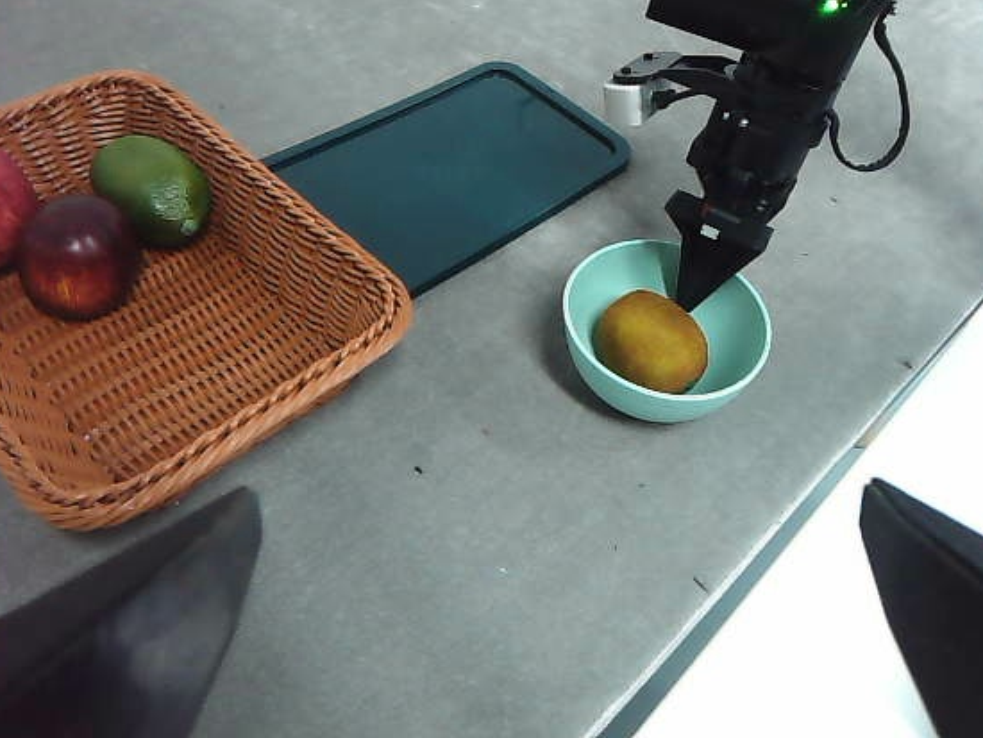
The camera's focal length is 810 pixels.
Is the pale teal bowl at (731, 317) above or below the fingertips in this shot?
above
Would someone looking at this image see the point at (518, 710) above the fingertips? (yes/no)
no
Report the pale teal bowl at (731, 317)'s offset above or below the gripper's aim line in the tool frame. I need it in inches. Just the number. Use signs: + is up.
-4.2
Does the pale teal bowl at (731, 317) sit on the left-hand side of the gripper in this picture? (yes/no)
no
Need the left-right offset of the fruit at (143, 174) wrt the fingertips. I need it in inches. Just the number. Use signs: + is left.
9.6
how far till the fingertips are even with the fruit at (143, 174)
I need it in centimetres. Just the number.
36.2
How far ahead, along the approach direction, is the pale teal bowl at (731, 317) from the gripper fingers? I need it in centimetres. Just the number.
35.9
